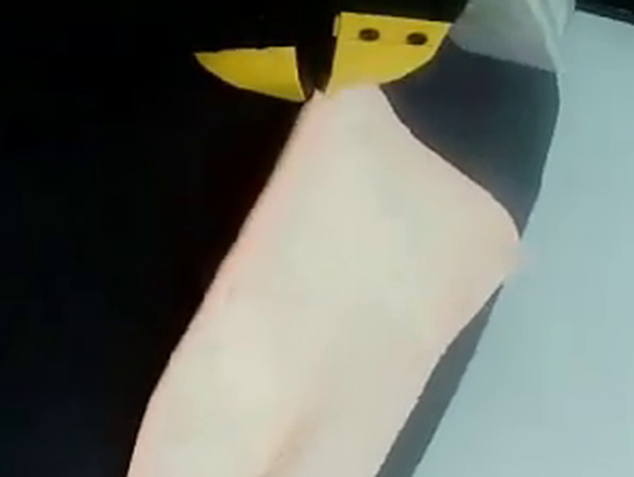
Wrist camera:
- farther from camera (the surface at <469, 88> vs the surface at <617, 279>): the surface at <617, 279>
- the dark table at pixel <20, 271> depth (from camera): 9 cm
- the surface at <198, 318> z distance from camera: 15 cm
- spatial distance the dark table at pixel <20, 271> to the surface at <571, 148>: 68 cm
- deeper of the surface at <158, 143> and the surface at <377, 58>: the surface at <158, 143>
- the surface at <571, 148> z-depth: 58 cm
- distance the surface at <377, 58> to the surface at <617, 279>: 60 cm
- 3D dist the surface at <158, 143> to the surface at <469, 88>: 24 cm
